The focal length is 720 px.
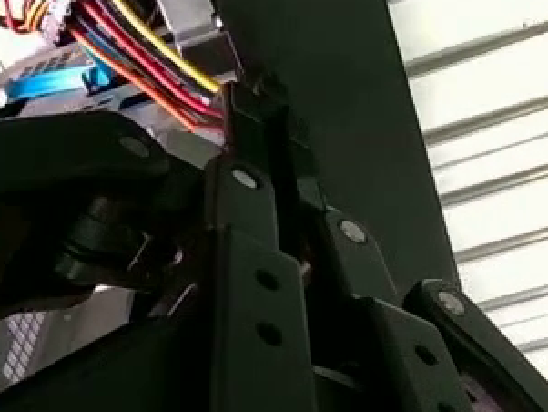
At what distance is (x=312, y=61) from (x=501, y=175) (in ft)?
0.832

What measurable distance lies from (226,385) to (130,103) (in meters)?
0.187

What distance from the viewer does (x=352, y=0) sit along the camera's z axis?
162 mm

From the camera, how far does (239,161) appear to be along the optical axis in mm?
123

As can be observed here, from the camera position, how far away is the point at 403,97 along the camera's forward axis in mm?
175

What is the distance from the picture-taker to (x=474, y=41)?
0.355 metres

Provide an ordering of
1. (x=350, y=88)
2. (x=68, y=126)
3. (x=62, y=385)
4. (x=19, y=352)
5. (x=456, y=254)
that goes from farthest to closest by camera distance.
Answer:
(x=456, y=254) > (x=19, y=352) > (x=350, y=88) > (x=68, y=126) > (x=62, y=385)

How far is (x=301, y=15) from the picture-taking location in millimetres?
163

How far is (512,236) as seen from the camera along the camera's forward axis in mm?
416

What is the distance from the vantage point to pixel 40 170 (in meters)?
0.096

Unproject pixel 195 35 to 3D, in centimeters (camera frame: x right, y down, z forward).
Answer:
(-1.9, -4.0, 16.9)

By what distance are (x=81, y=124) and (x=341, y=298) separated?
0.155ft

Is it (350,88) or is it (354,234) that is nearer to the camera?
(354,234)

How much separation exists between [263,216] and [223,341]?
0.035 metres

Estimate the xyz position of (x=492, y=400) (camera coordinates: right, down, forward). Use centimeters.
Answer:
(3.3, 3.0, 11.4)

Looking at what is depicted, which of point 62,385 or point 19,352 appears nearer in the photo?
point 62,385

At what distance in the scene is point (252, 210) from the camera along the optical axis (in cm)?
11.1

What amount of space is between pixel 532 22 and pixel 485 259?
0.453ft

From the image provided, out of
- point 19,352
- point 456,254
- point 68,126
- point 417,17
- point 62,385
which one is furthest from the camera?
point 456,254

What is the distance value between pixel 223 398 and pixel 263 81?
0.105 meters

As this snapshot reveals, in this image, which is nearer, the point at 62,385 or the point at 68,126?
the point at 62,385

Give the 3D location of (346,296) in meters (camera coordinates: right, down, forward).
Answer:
(0.010, 0.013, 0.107)

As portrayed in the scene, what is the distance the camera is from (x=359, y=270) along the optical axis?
0.376ft
